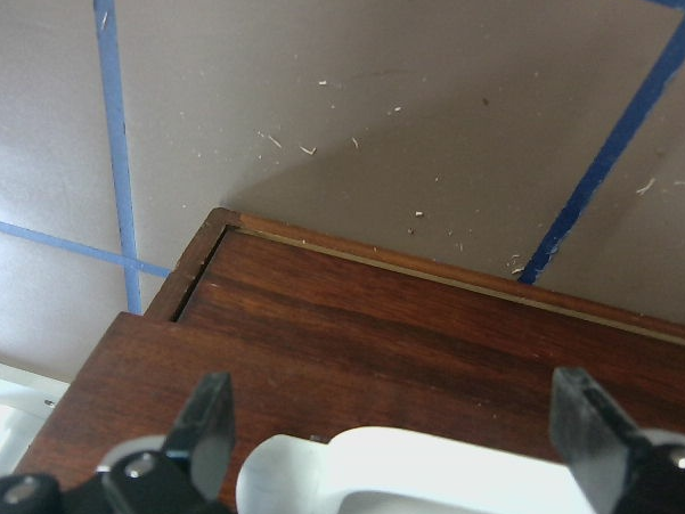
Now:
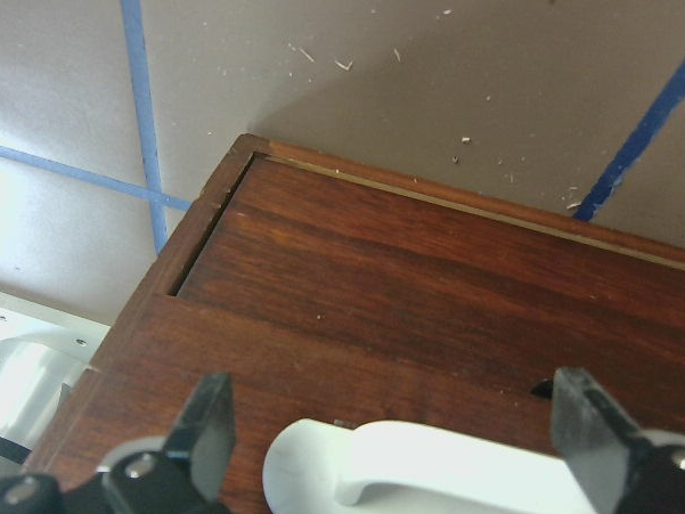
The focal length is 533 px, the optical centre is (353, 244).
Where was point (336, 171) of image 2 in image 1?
[303, 242]
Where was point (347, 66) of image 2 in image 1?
[311, 151]
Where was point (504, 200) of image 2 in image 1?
[456, 265]
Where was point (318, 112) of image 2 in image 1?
[285, 189]
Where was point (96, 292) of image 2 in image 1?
[67, 353]
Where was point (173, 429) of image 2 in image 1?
on the gripper
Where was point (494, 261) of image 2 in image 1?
[446, 324]
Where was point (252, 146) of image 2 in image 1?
[224, 219]
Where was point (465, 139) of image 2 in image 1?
[418, 213]
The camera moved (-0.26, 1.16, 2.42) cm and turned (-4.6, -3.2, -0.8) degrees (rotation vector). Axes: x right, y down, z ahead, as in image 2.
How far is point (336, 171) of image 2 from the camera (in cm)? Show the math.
In image 1: (303, 242)
Lens distortion: small
Without the rotation = (303, 242) rotated by (4.6, 3.2, 0.8) degrees = (333, 199)
Shift in y = 199 − 171 = 28 px
Pixels from centre = 199 − 244 = -45 px
Depth = (focal length × move down − pixels from centre × move ahead) / shift = (533 × 1.16 − (-45) × 2.42) / 28 = (618.28 − (-108.9)) / 28 = 727.18 / 28 = 26.0 cm
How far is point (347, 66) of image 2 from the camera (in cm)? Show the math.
In image 1: (311, 151)
Lens distortion: small
Without the rotation = (311, 151) rotated by (4.6, 3.2, 0.8) degrees = (342, 106)
Shift in y = 106 − 66 = 40 px
Pixels from centre = 106 − 244 = -138 px
Depth = (focal length × move down − pixels from centre × move ahead) / shift = (533 × 1.16 − (-138) × 2.42) / 40 = (618.28 − (-333.96)) / 40 = 952.24 / 40 = 23.8 cm
